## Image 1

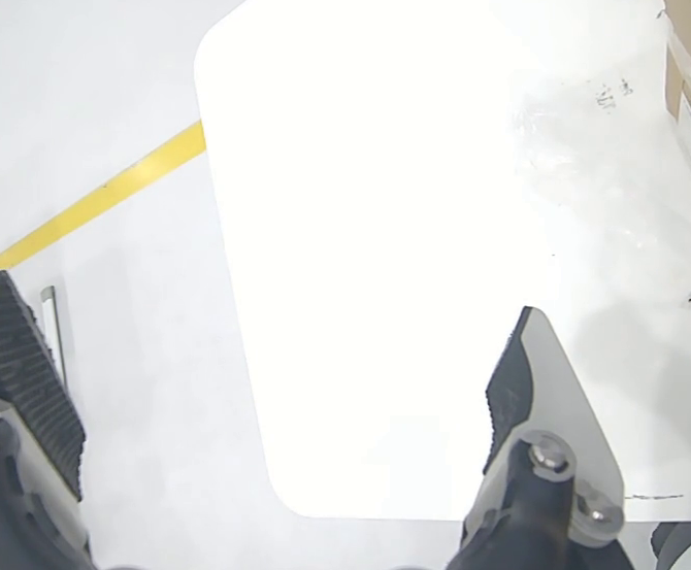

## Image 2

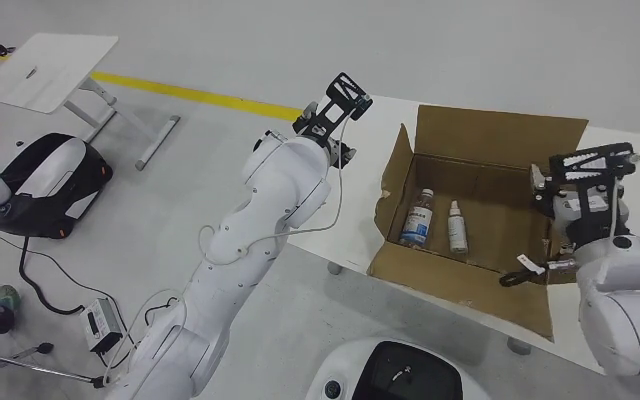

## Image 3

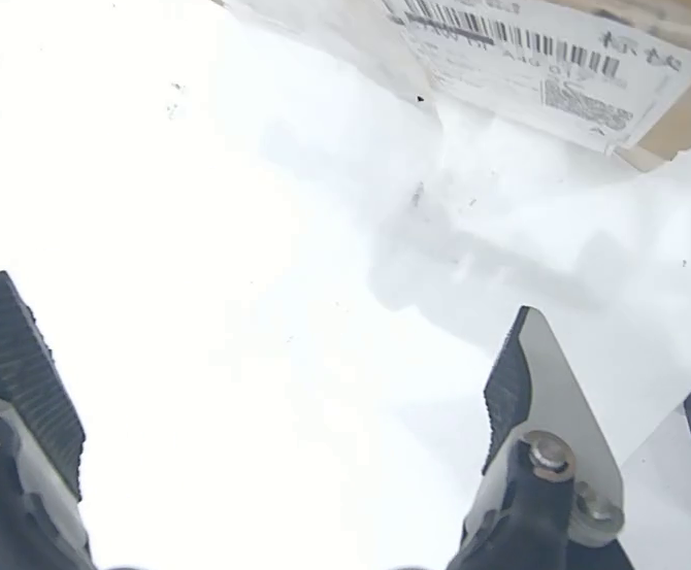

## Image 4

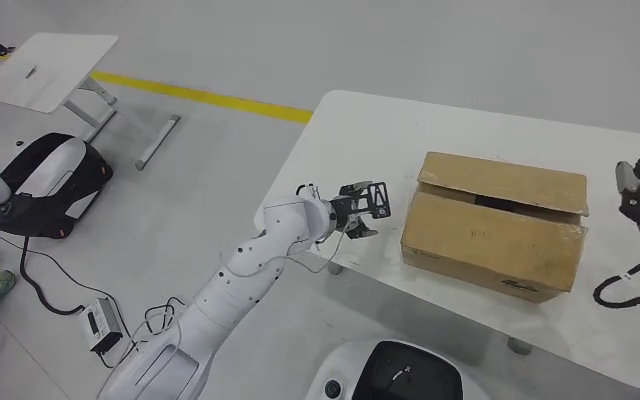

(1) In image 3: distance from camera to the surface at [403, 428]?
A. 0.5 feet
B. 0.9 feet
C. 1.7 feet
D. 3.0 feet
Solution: B
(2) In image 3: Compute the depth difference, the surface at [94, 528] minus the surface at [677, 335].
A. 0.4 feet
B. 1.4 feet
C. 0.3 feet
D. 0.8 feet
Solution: A
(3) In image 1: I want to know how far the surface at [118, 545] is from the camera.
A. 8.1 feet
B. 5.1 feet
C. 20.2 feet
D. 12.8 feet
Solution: B
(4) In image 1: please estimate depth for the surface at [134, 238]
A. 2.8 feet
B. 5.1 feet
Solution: B
